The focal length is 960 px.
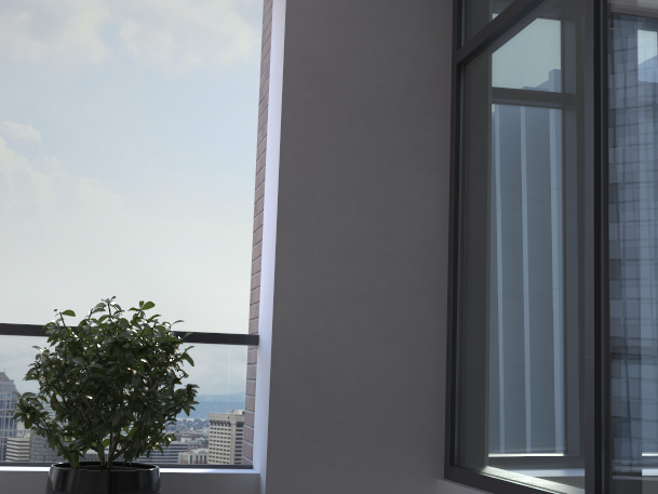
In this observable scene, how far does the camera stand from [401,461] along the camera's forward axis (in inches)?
163

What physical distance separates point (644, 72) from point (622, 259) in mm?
563

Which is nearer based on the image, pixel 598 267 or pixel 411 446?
pixel 598 267

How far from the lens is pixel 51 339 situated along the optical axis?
12.6 ft

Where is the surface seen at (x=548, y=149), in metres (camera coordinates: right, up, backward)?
(0.79, 0.35, -3.45)

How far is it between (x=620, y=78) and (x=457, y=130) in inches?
54.2

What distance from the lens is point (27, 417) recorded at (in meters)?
3.56

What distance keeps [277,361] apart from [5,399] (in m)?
1.18

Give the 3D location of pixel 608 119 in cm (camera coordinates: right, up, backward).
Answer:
(89, 40, -304)

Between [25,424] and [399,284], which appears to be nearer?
[25,424]

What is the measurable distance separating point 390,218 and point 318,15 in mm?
966

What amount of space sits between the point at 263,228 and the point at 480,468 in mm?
1476

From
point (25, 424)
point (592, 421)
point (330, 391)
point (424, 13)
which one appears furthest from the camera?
point (424, 13)

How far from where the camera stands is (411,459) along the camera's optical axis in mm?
4138

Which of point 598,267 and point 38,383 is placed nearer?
point 598,267

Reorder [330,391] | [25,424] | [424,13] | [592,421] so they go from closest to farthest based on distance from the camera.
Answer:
[592,421]
[25,424]
[330,391]
[424,13]

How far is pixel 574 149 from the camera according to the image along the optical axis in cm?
326

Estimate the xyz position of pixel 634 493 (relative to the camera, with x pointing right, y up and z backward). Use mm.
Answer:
(882, -710, -2753)

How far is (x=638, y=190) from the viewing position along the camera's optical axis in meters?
2.85

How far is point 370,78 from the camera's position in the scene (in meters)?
4.32

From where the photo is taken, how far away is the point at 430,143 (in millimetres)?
4348

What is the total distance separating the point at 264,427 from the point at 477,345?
3.19 ft

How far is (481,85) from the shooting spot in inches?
162
